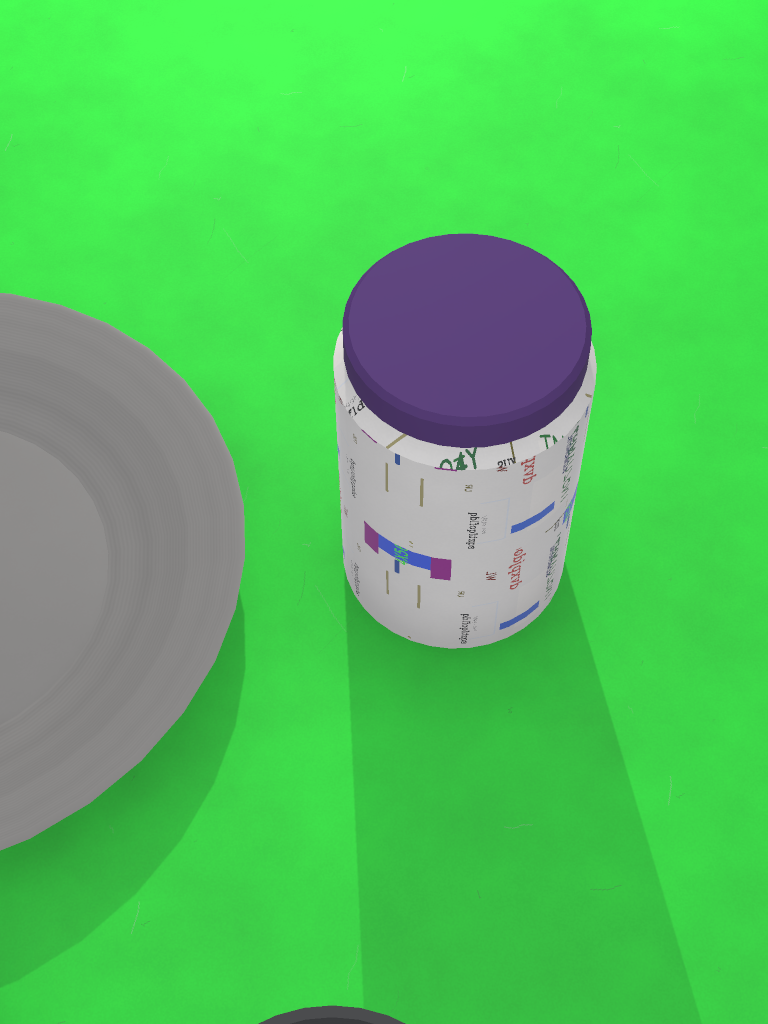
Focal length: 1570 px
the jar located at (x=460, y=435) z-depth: 0.471 m
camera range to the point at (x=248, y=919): 0.528 m
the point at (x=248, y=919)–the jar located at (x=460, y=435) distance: 0.183 m
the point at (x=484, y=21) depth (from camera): 0.774 m
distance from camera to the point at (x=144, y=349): 0.631 m
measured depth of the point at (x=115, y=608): 0.587 m
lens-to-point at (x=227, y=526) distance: 0.587 m
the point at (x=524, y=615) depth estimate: 0.573 m
